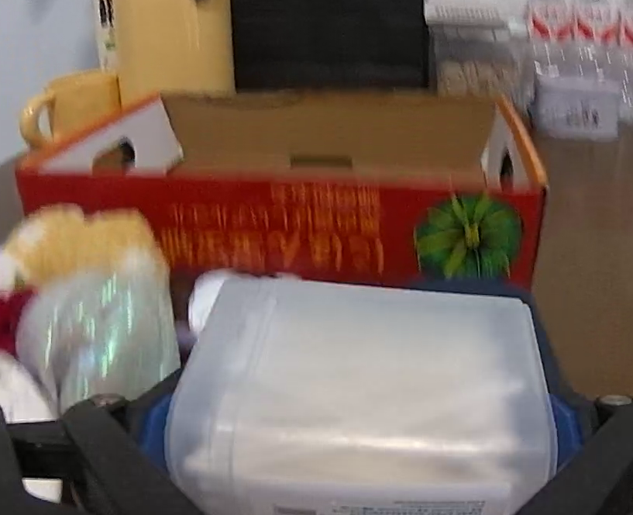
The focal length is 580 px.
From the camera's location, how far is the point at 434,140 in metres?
0.505

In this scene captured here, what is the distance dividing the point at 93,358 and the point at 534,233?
22.6 cm

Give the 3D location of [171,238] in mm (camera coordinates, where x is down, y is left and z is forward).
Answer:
(-11, 87, 339)

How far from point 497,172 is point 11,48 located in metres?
0.943

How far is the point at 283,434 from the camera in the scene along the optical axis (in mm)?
95

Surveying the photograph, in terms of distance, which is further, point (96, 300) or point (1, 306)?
point (1, 306)

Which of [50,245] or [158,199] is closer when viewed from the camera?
[50,245]

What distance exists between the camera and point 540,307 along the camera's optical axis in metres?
0.309

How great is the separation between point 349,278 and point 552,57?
1.711 feet

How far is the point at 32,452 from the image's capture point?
0.273 ft

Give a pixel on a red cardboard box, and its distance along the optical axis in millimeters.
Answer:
(283,217), 317 millimeters

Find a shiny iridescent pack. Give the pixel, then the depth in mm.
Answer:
(105,333), 192 mm

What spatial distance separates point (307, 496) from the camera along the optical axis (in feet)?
0.296

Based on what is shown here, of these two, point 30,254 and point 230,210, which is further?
point 230,210

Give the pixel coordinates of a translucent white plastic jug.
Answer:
[361, 384]

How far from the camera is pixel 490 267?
308 millimetres

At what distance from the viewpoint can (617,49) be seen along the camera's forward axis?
0.640 m

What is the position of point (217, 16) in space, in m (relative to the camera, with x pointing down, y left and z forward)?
(-0.268, 0.115, 0.604)

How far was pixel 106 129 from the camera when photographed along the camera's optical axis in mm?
444
